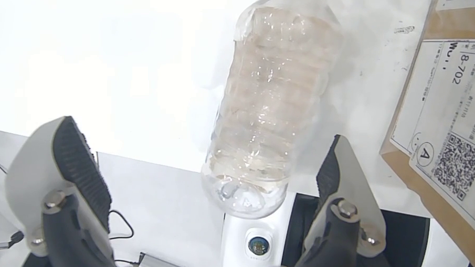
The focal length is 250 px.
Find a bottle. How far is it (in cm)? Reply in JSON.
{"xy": [289, 36], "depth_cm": 13.8}
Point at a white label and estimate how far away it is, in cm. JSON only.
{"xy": [474, 125], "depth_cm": 11.3}
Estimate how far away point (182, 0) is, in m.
0.195
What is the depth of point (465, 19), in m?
0.127
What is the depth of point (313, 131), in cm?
21.0
